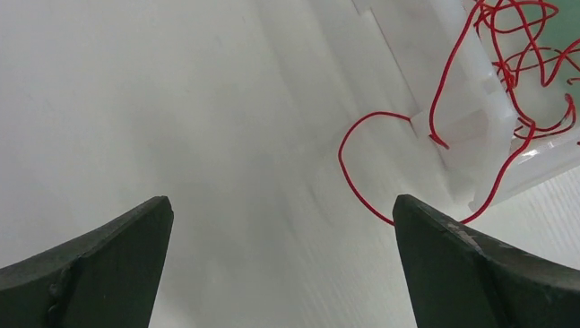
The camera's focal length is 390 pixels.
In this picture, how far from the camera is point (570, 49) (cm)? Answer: 24.1
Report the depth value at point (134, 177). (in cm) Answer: 23.0
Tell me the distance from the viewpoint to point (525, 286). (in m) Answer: 0.070
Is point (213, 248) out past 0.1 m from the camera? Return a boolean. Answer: true
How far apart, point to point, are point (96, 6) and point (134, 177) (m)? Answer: 0.115
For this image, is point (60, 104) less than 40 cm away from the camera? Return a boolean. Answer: true
